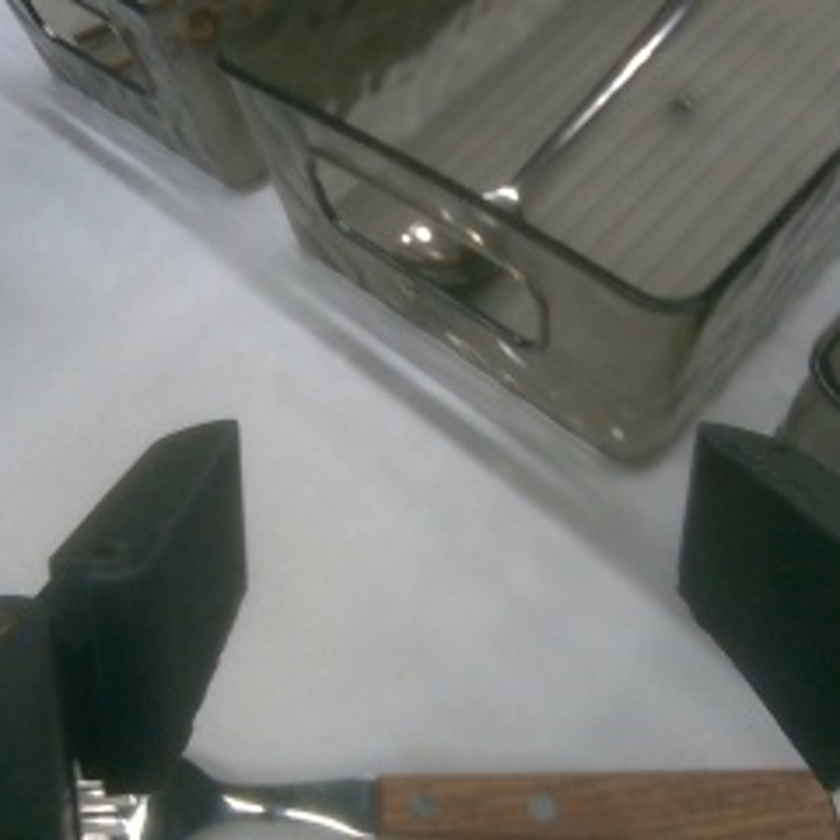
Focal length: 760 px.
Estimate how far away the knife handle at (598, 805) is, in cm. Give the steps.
Actual span ≈ 9.6 cm
Edge pixels: (379, 805), (831, 805)
Span in pixels = 831 - 379 = 452 px
Distance from the camera = focal length · actual span / span in pixels = 760 · 9.6 / 452 = 16.1 cm
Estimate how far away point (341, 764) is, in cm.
18.9
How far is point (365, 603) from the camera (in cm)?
20.8
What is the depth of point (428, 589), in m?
0.206
